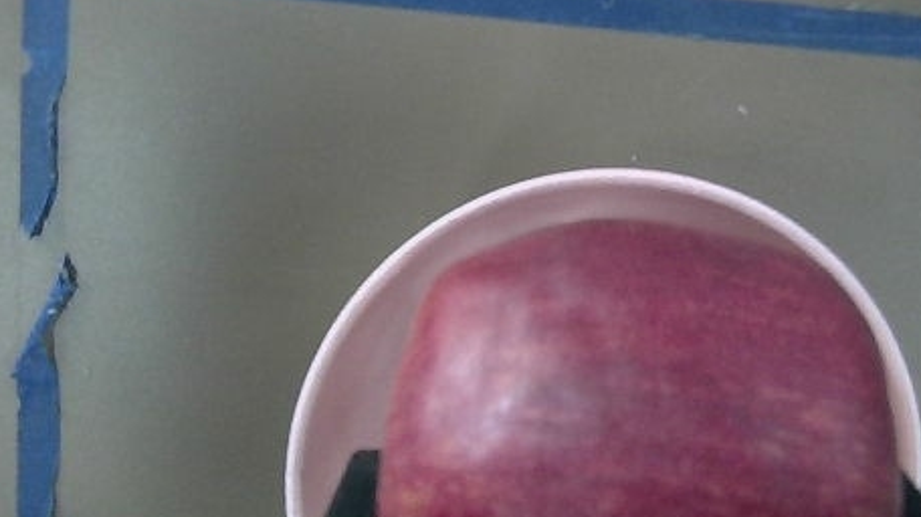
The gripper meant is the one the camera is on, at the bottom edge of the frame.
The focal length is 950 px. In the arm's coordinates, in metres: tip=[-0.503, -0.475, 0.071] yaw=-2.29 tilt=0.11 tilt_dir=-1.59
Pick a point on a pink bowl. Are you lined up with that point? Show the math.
Pink bowl: pixel (344, 398)
Going straight down, the gripper lands at: (615, 498)
Gap right in the picture ≈ -0.048 m
Gap up in the picture ≈ 0.012 m
Picture right, in the arm's axes = (cos(yaw), sin(yaw)) = (cos(-2.29), sin(-2.29)) = (-0.659, -0.752)
Picture up, in the arm's axes = (-sin(yaw), cos(yaw)) = (0.752, -0.659)
Move = gap right × picture right + gap up × picture up = -0.048 × (-0.659, -0.752) + 0.012 × (0.752, -0.659) = (0.041, 0.028) m
Goal = tip + move = (-0.503, -0.475) + (0.041, 0.028) = (-0.462, -0.447) m
Length of the move = √(0.041² + 0.028²) = 0.050 m
Lined up (within 0.02 m)? 0.050 ≥ 0.02, so no
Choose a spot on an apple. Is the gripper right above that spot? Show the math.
Apple: pixel (641, 499)
Going straight down, the gripper lands at: (615, 498)
Gap right in the picture ≈ -0.003 m
Gap up in the picture ≈ 0.015 m
Picture right, in the arm's axes = (cos(yaw), sin(yaw)) = (cos(-2.29), sin(-2.29)) = (-0.659, -0.752)
Picture up, in the arm's axes = (-sin(yaw), cos(yaw)) = (0.752, -0.659)
Move = gap right × picture right + gap up × picture up = -0.003 × (-0.659, -0.752) + 0.015 × (0.752, -0.659) = (0.013, -0.008) m
Goal = tip + move = (-0.503, -0.475) + (0.013, -0.008) = (-0.490, -0.483) m
Length of the move = √(0.013² + (-0.008)²) = 0.015 m
Lined up (within 0.02 m)? 0.015 < 0.02, so yes
